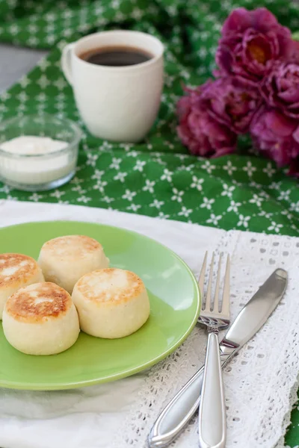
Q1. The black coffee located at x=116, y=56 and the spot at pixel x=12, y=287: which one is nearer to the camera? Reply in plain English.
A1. Between the black coffee located at x=116, y=56 and the spot at pixel x=12, y=287, the one closer to the camera is the spot at pixel x=12, y=287.

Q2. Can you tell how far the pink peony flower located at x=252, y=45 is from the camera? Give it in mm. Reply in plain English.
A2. The distance between the lens and the pink peony flower located at x=252, y=45 is 895mm.

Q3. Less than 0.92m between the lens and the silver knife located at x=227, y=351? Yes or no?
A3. Yes.

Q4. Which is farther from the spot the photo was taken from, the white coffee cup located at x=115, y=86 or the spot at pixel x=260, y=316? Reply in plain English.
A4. Of the white coffee cup located at x=115, y=86 and the spot at pixel x=260, y=316, the more remote from the camera is the white coffee cup located at x=115, y=86.

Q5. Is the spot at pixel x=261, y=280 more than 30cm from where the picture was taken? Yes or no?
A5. Yes.

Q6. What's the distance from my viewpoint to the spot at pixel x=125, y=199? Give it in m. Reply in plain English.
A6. From the lens, the spot at pixel x=125, y=199 is about 0.886m away.

